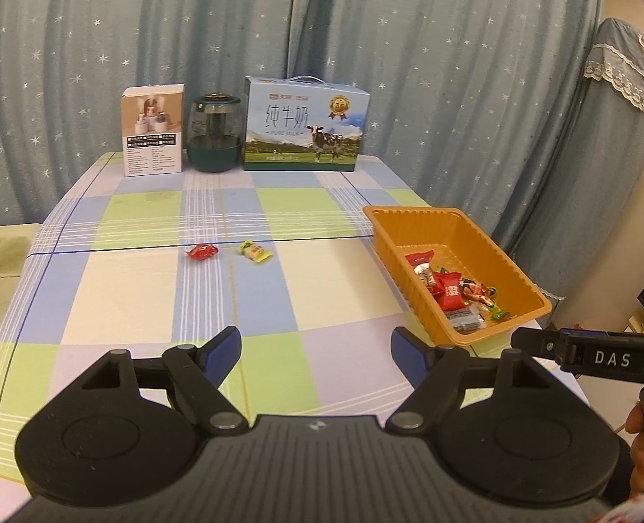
* **range to point <330, 33>:** 64.9cm
* **range to point <386, 252>:** 45.2cm
* **range to point <461, 40>:** 77.0cm
* **range to point <125, 362>:** 7.8cm
* **range to point <153, 21>:** 52.0cm
* **range to point <558, 247>:** 106.4cm
* **point <233, 254> camera depth:** 43.9cm
